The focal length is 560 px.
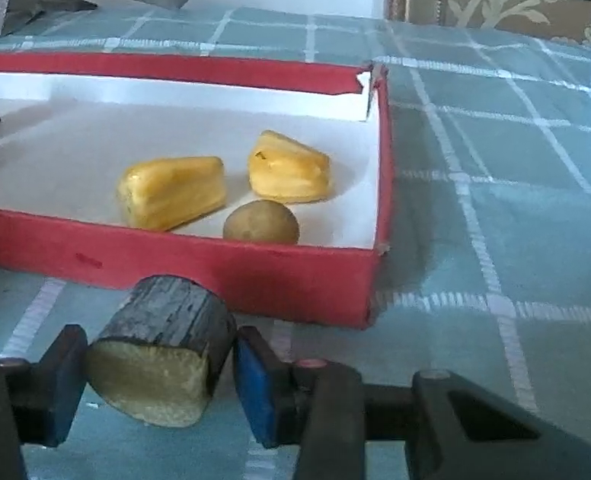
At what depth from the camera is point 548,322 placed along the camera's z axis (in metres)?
0.22

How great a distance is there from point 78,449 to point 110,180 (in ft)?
0.53

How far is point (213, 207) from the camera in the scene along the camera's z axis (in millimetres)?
260

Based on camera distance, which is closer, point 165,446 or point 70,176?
point 165,446

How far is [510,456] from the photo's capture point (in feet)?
0.22

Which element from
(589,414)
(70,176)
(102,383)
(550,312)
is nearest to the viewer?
(102,383)

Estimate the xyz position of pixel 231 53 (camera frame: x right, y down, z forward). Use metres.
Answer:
(-0.052, -0.163, 0.477)

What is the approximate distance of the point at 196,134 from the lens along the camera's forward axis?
32.8 cm

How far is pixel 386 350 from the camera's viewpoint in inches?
7.90

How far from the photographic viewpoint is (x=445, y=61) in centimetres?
50.0

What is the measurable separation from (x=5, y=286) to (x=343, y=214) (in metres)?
0.15

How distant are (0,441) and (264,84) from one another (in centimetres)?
31.6

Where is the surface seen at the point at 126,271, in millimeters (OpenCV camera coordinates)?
(-62, 12, 204)

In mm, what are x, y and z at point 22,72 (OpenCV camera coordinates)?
(-193, -121, 363)

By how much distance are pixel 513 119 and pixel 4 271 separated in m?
0.36

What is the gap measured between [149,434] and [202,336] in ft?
0.18

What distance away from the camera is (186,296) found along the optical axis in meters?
0.14

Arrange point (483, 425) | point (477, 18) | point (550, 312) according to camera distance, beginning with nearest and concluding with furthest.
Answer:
point (483, 425)
point (550, 312)
point (477, 18)

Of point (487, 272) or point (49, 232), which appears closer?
point (49, 232)

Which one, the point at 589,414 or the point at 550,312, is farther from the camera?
the point at 550,312

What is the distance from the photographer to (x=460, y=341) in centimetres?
20.6

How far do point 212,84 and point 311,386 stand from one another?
0.29m

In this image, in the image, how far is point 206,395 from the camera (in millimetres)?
127
